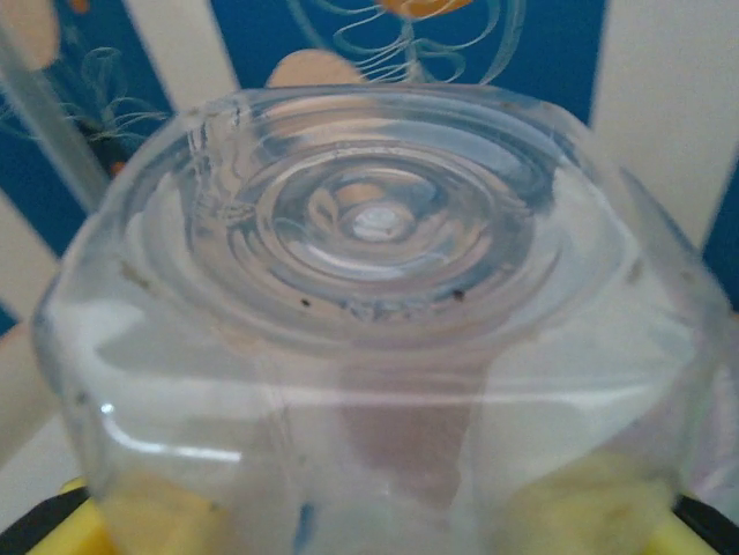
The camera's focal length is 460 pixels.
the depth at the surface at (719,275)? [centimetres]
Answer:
49.1
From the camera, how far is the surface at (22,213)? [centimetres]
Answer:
73.3
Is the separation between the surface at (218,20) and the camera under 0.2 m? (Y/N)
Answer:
N
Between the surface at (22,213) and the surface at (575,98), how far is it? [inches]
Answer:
32.4
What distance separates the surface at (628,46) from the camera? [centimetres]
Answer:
38.7
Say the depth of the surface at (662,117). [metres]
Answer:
0.412
